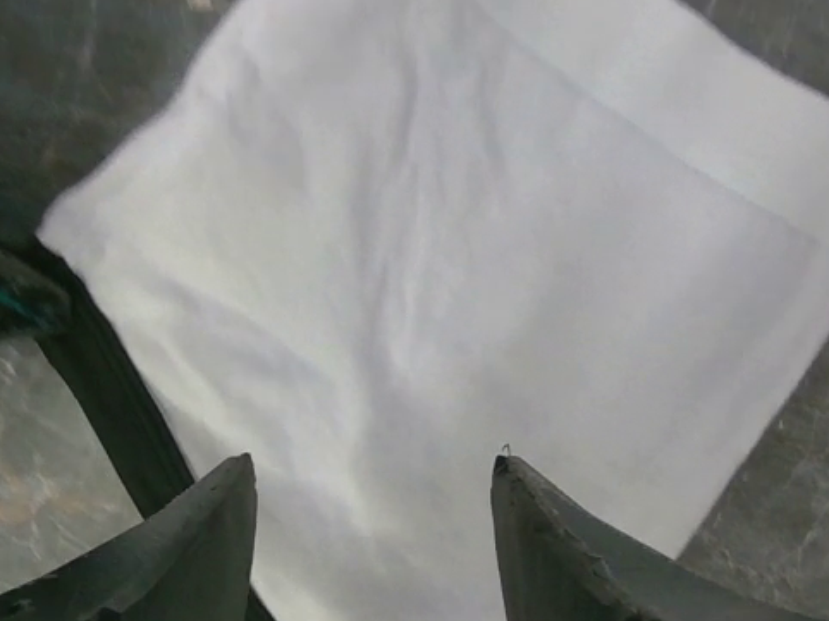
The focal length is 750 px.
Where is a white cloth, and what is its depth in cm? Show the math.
Pixel: (484, 222)
Edge pixels: (169, 109), (698, 524)
Size in pixels = sqrt((698 - 169)**2 + (524 - 109)**2) = 672 px
Actual size ~ 18.9 cm
Distance from the camera = focal length * actual size / size in pixels = 750 * 18.9 / 672 = 21.1 cm
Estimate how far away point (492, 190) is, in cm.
20.3
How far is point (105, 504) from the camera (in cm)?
22.4
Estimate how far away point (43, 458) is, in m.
0.224
